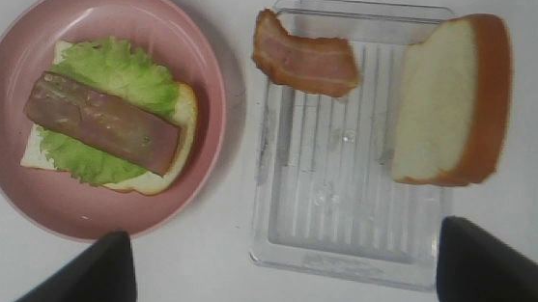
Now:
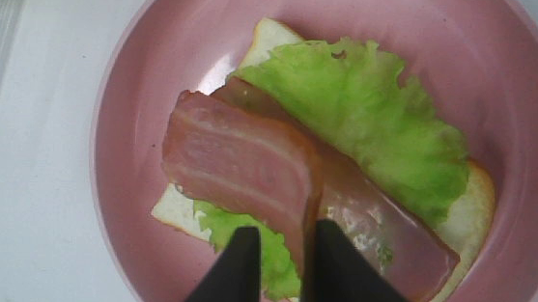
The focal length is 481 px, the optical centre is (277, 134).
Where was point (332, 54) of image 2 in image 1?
[93, 47]
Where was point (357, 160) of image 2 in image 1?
[122, 97]
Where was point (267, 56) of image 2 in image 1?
[60, 57]
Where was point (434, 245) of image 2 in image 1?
[168, 126]
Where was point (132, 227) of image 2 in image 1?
[12, 178]
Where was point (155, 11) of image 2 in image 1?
[0, 52]
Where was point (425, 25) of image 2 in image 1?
[145, 25]
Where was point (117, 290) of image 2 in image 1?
[17, 233]
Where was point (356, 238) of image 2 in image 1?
[130, 136]
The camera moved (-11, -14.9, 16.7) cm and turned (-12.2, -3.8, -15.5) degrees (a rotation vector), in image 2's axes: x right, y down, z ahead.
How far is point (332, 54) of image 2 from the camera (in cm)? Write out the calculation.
Match in image 1: (93, 47)
Lens distortion: small
Without the rotation = (93, 47) rotated by (12.2, 3.8, 15.5) degrees = (162, -106)
Parallax in x = 162 − 332 = -170 px
Pixels from centre = 162 − 277 = -115 px
Depth = (focal length × move right − pixels from centre × move ahead) ÷ parallax = (481 × (-11) − (-115) × 16.7) ÷ (-170) = (-5291 − (-1920.5)) ÷ (-170) = -3370.5 ÷ (-170) = 19.8 cm
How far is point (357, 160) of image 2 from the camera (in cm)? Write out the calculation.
Match in image 1: (122, 97)
Lens distortion: small
Without the rotation = (122, 97) rotated by (12.2, 3.8, 15.5) degrees = (180, -44)
Parallax in y = -44 − 160 = -204 px
Pixels from centre = -44 − 134 = -178 px
Depth = (focal length × move down − pixels from centre × move ahead) ÷ parallax = (481 × (-14.9) − (-178) × 16.7) ÷ (-204) = (-7166.9 − (-2972.6)) ÷ (-204) = -4194.3 ÷ (-204) = 20.6 cm
